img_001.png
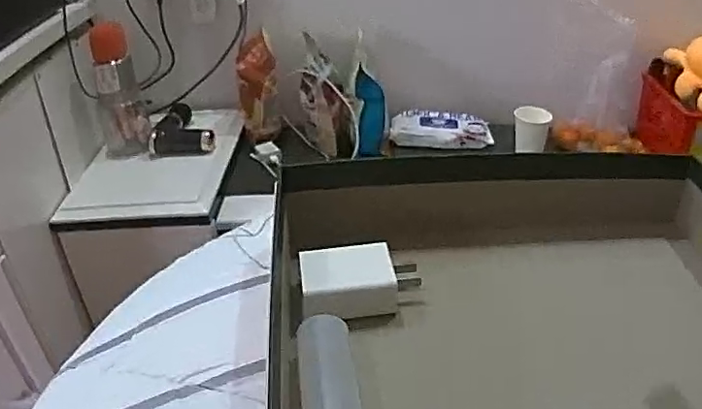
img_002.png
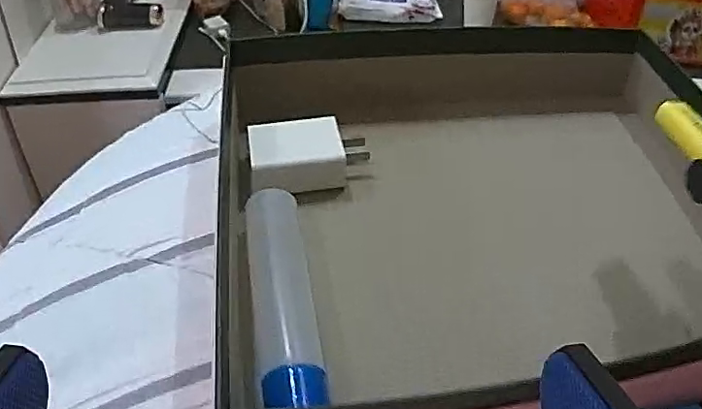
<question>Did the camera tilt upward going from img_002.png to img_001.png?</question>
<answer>yes</answer>
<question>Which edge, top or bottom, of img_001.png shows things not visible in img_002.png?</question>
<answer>top</answer>
